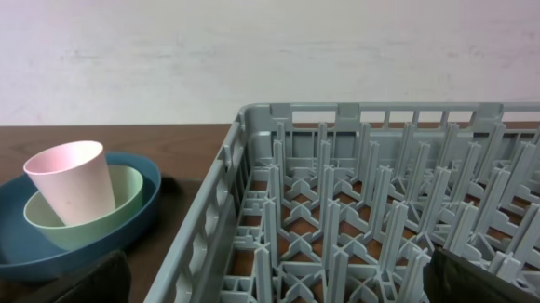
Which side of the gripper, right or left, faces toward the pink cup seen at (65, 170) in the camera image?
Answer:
left
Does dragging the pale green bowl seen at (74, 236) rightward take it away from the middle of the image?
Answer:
no
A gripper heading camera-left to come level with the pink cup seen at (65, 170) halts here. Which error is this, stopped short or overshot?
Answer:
stopped short
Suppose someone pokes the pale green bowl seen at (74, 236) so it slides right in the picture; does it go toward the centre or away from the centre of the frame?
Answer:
toward the centre
